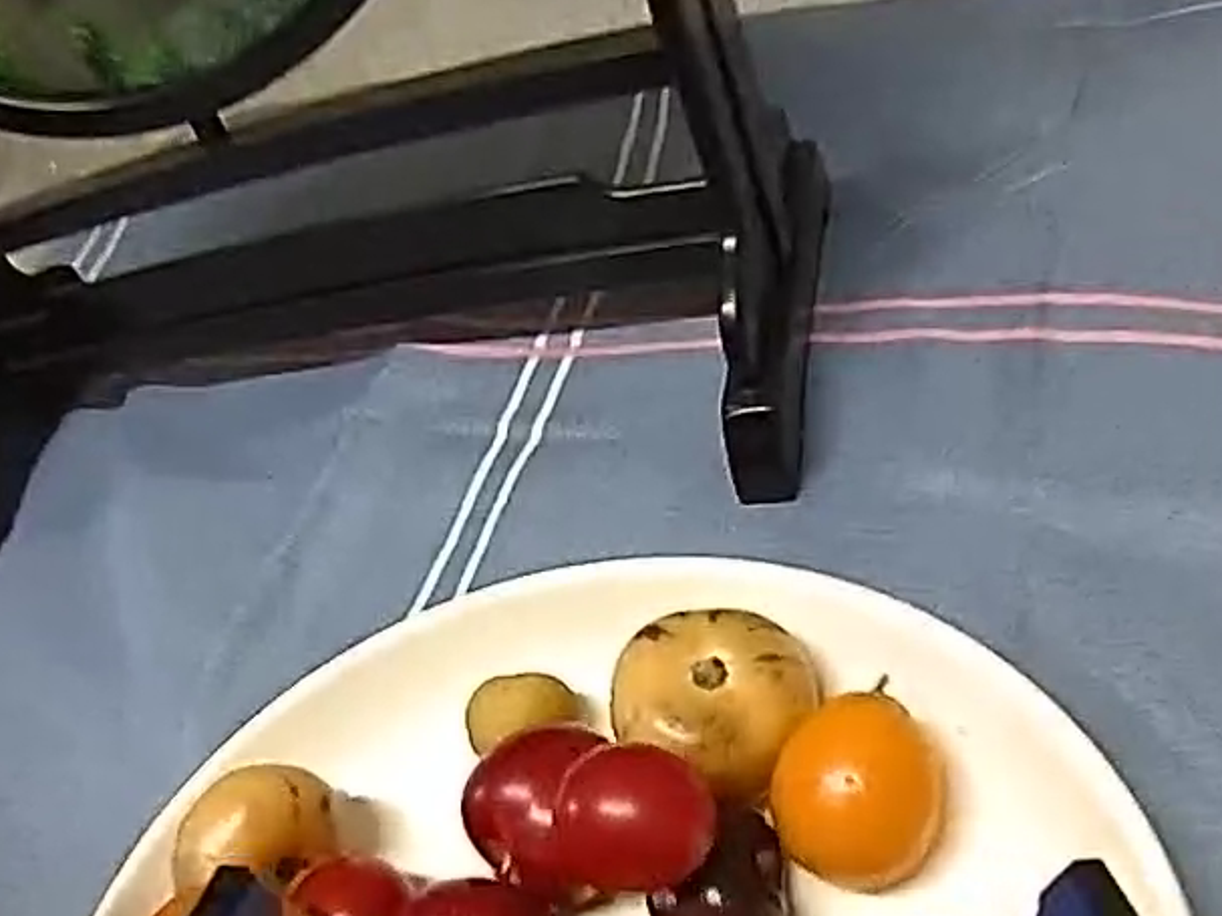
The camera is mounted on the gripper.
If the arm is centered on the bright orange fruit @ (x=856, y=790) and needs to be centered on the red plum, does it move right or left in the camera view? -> left
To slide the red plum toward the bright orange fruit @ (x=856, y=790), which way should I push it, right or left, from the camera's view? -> right
